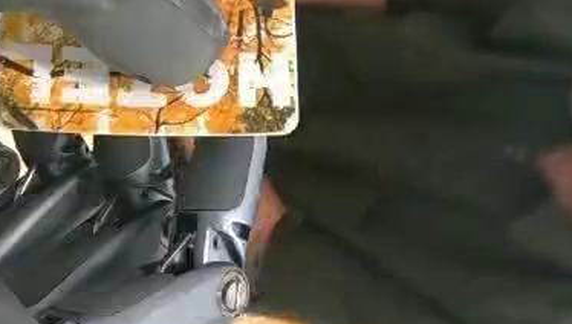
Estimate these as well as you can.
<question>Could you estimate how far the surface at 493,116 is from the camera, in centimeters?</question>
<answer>Depth: 56.4 centimeters.</answer>
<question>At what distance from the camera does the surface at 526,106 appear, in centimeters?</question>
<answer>55.1 centimeters, roughly.</answer>
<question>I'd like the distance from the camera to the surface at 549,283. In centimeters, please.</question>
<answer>It's 55.9 centimeters away.</answer>
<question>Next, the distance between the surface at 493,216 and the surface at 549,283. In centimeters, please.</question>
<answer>That's roughly 6.8 centimeters.</answer>
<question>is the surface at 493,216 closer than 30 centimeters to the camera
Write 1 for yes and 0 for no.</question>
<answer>0</answer>
